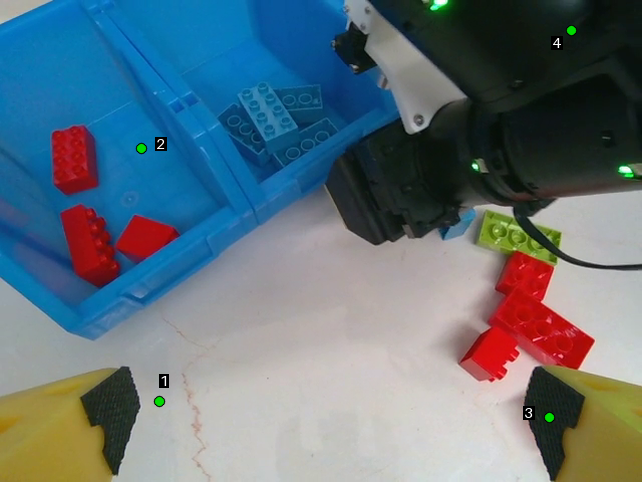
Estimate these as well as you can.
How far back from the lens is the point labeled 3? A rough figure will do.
Around 85 mm.
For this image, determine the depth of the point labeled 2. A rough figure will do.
Roughly 390 mm.
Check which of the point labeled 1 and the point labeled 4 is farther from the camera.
The farther one is the point labeled 1.
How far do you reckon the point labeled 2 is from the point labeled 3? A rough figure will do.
Roughly 402 mm.
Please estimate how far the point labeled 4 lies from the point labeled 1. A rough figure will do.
They're about 320 mm apart.
